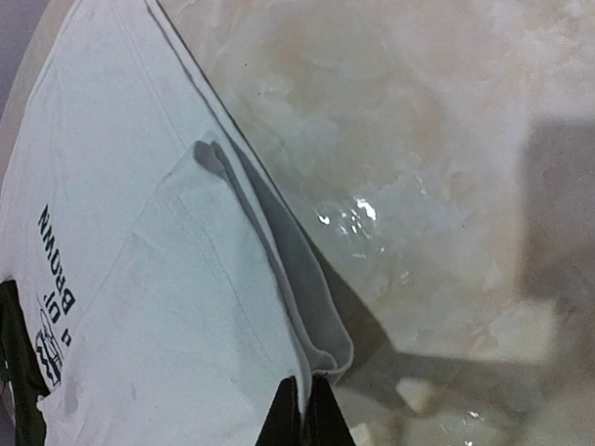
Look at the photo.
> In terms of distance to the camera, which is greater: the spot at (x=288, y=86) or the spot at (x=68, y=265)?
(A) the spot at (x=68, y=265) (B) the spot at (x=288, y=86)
(A) the spot at (x=68, y=265)
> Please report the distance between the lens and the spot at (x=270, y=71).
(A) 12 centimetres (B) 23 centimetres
(A) 12 centimetres
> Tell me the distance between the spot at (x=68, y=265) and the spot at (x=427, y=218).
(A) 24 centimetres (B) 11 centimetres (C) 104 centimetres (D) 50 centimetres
(A) 24 centimetres
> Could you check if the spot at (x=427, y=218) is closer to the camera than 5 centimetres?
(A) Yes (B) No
(B) No
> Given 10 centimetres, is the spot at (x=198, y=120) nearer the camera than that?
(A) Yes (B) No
(B) No
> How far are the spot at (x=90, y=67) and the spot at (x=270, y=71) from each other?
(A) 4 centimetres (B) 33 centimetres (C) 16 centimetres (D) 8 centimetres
(C) 16 centimetres
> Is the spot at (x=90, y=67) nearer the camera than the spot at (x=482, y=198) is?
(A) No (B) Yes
(A) No
